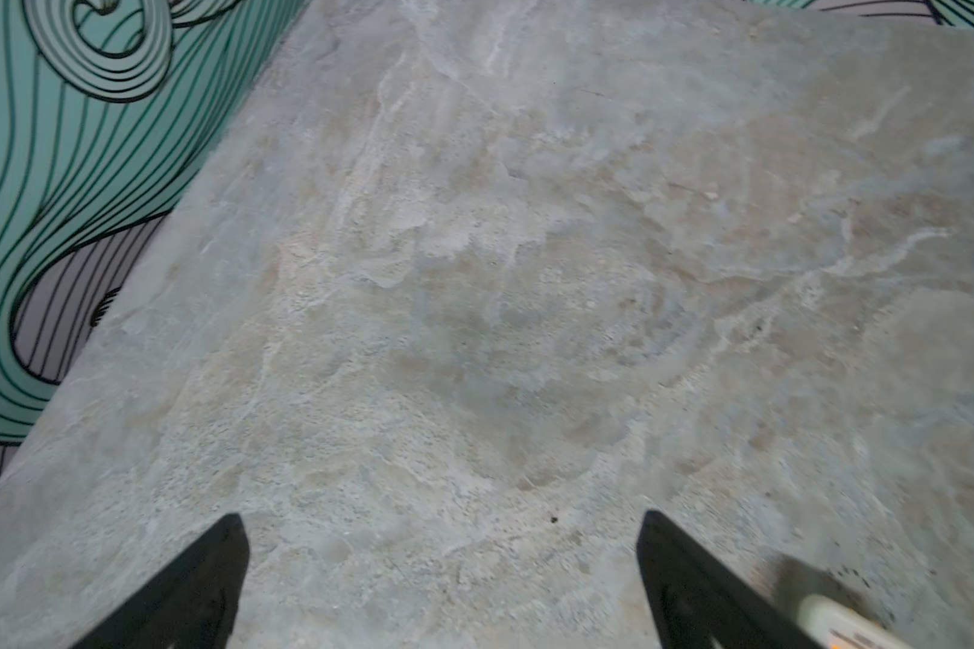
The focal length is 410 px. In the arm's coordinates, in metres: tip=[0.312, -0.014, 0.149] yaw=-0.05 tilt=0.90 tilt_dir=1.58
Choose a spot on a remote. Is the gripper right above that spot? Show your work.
Remote: pixel (836, 624)
Spot straight below the gripper: (458, 512)
Offset right in the image ~ 0.180 m
Offset up in the image ~ -0.046 m
Image right, in the arm's axes = (cos(yaw), sin(yaw)) = (cos(-0.05), sin(-0.05)) = (0.999, -0.050)
Image up, in the arm's axes = (-sin(yaw), cos(yaw)) = (0.050, 0.999)
Move = offset right * image right + offset up * image up = 0.180 * (0.999, -0.050) + (-0.046) * (0.050, 0.999) = (0.178, -0.055) m
New position = tip + move = (0.312, -0.014) + (0.178, -0.055) = (0.490, -0.069) m
Distance to move = sqrt(0.178**2 + (-0.055)**2) = 0.186 m
Lined up (within 0.02 m)? 0.186 >= 0.02, so no
